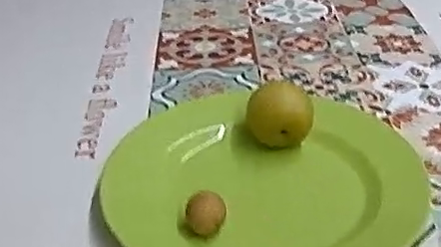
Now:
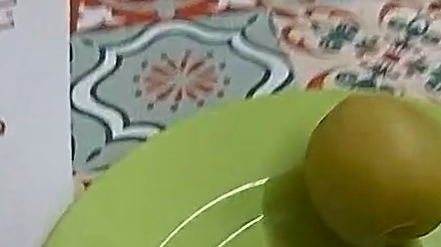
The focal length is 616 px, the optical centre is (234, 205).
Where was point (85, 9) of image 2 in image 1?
[163, 60]
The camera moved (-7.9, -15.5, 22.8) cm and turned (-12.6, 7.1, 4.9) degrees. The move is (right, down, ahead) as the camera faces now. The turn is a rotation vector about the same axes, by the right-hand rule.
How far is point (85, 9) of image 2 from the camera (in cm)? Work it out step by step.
In image 1: (163, 60)
Lens distortion: too large to triangulate
Estimated depth ≈ 30.2 cm
